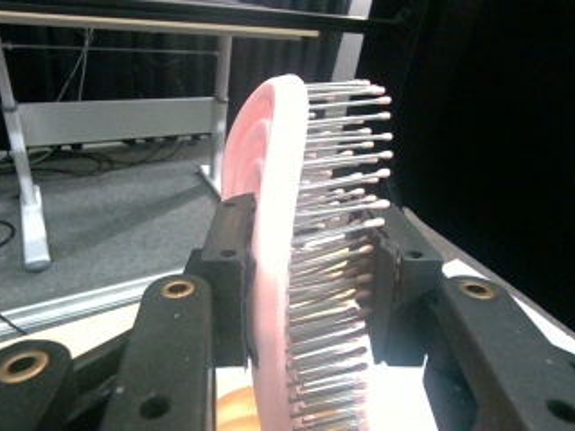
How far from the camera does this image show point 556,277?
1127mm

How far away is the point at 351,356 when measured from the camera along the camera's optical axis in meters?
0.091

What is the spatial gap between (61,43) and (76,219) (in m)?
0.654

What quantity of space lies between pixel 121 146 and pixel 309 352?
6.818ft

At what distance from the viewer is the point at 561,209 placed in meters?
1.078

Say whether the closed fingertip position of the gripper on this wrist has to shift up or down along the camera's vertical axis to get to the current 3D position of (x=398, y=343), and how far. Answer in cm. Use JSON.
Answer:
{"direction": "down", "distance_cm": 2.1}

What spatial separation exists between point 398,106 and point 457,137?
213mm

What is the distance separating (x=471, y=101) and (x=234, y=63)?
48.03 inches

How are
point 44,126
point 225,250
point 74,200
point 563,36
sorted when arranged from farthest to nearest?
point 74,200 → point 44,126 → point 563,36 → point 225,250

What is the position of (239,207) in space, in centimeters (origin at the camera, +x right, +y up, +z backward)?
(-1.3, 0.2, -10.3)

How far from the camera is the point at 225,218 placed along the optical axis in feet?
0.313

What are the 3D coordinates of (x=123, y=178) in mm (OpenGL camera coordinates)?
(-734, 164, -1694)

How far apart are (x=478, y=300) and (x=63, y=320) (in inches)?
47.61

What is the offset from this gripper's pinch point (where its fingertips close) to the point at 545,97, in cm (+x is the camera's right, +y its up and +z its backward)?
(66.9, 31.5, -93.8)

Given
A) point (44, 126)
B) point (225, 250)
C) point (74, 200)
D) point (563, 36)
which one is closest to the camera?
point (225, 250)

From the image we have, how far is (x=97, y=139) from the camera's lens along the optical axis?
1.425 metres

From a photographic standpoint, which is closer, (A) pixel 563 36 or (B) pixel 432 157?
(A) pixel 563 36

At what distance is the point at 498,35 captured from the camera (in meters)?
1.109

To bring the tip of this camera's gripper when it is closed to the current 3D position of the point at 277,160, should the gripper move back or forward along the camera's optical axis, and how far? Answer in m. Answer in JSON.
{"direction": "back", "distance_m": 0.025}

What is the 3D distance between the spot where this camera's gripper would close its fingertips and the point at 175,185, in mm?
1690

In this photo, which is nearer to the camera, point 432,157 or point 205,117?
point 432,157

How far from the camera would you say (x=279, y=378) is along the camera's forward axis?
0.260 feet

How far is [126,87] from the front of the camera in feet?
5.308

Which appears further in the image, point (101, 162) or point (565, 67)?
point (101, 162)

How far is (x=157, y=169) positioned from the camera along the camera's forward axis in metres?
1.813

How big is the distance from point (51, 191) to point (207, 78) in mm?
843

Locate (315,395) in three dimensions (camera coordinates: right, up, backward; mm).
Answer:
(6, -41, -89)
